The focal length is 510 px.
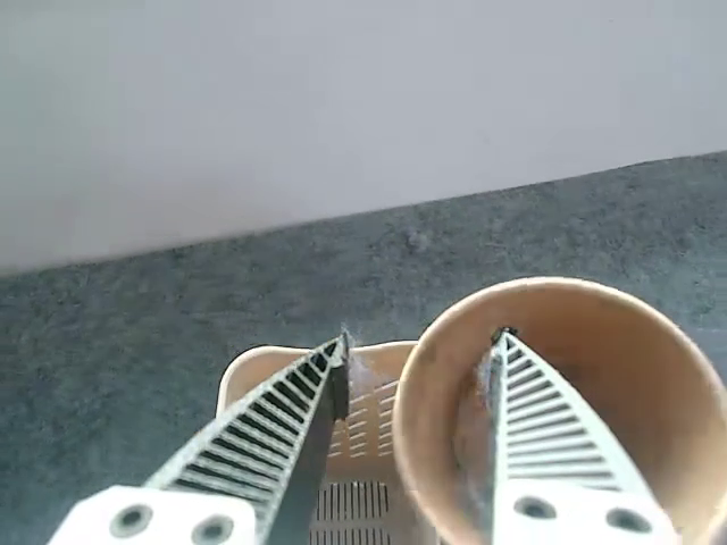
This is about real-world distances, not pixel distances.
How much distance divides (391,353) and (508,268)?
0.775 ft

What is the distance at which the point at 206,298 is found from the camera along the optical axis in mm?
399

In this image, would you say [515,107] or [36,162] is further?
[515,107]

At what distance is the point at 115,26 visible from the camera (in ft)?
0.919

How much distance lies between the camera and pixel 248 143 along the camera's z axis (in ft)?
1.211

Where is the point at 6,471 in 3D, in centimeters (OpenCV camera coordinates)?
(-22.4, 12.6, 32.1)

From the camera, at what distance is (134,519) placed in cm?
7.4

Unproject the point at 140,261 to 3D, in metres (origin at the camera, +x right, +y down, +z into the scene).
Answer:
(-0.182, -0.008, 0.421)

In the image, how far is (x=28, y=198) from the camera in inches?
14.20

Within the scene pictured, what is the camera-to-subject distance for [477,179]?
0.453 meters

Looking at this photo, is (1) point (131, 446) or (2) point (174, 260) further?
(2) point (174, 260)

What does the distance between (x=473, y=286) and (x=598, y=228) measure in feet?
0.418

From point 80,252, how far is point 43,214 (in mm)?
48

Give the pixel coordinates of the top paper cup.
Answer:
(602, 341)

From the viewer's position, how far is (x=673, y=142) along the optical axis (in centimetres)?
47.3

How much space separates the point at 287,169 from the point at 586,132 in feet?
0.837

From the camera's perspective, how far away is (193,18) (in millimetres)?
287

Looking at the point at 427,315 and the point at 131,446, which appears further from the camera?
the point at 427,315

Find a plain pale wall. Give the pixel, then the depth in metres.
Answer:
(341, 112), 0.367 metres
